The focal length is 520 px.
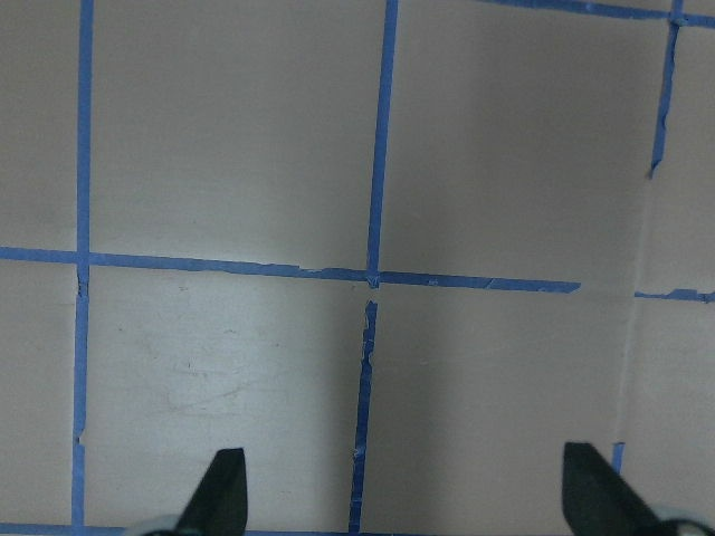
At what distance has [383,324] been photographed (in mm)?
455

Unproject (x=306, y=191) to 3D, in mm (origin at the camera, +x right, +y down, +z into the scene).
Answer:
(-49, -63, 432)

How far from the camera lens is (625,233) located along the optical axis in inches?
18.09

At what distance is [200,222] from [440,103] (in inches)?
8.68

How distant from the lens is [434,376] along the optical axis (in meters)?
0.47

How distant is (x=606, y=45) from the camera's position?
432 mm

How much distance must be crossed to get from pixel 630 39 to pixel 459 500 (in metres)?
0.43

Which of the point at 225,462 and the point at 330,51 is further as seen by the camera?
the point at 330,51

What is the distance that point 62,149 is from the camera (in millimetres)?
412

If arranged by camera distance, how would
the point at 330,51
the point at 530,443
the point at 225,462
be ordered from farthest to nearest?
1. the point at 530,443
2. the point at 330,51
3. the point at 225,462

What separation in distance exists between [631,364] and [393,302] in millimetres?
229

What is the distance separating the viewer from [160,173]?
0.42 m

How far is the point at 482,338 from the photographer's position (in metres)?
0.46

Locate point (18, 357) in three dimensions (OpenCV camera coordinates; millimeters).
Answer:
(-290, 76, 434)

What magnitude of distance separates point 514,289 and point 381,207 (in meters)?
0.14

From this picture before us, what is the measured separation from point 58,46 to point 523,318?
1.437 ft

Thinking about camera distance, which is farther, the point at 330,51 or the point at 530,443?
the point at 530,443

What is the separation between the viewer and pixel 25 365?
435 mm

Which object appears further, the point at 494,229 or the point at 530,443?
the point at 530,443

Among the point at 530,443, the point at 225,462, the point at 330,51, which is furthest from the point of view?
the point at 530,443

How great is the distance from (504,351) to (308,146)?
0.25m

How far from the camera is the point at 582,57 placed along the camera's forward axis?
1.419ft

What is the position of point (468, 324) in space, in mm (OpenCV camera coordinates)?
(90, 51, 461)
